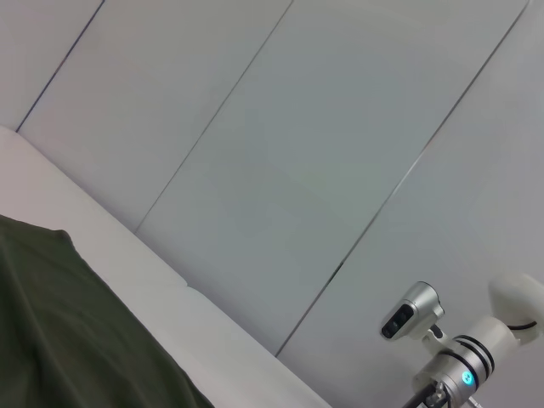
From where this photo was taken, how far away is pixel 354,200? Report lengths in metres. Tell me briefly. The camera is separated from pixel 354,200 by 0.919 m.
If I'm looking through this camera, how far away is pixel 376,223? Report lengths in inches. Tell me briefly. The camera sees pixel 376,223 at a depth of 35.5 in.
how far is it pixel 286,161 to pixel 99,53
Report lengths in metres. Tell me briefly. A straight line from pixel 286,161 to pixel 99,53 would be 0.492 m long.
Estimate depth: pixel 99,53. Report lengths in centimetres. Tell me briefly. Relative to the camera, pixel 99,53 sits at a depth of 112.5 cm.
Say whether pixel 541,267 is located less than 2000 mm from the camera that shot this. yes
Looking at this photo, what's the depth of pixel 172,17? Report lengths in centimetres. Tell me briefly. From the viewpoint of this photo, pixel 172,17 is 108.3 cm away.
